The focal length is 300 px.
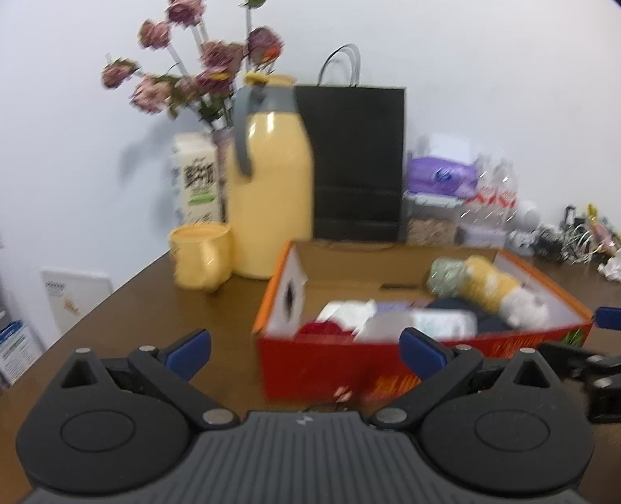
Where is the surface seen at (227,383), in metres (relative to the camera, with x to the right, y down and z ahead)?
(-0.073, 0.116, 0.236)

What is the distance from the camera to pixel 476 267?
0.30 meters

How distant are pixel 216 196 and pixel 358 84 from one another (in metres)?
0.39

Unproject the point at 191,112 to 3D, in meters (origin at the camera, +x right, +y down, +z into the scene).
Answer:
(-0.284, -0.337, 0.614)

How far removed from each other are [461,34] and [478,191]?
1.300 feet

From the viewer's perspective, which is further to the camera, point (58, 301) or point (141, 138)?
point (58, 301)

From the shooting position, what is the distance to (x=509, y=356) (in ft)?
0.63

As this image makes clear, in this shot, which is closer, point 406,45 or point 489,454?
point 489,454

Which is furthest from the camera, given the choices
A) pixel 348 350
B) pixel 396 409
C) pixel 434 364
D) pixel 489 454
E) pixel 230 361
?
pixel 230 361

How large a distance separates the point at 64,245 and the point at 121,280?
28.8 cm

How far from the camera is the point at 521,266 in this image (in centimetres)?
32.9

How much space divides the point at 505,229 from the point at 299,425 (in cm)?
73.9

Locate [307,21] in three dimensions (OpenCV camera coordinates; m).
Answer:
(-0.005, -0.526, 0.526)

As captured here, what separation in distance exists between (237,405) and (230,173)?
0.32 m

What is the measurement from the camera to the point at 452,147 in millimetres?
534

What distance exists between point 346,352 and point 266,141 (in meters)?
0.31

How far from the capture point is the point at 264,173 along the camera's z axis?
1.307ft

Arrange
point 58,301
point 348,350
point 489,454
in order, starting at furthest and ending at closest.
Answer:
point 58,301 → point 348,350 → point 489,454

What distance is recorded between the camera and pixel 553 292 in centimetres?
25.8

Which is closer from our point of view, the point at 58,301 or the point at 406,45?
the point at 406,45

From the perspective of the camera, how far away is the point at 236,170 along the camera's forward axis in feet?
1.32

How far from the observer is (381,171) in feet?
1.72

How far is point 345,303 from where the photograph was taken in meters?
0.33
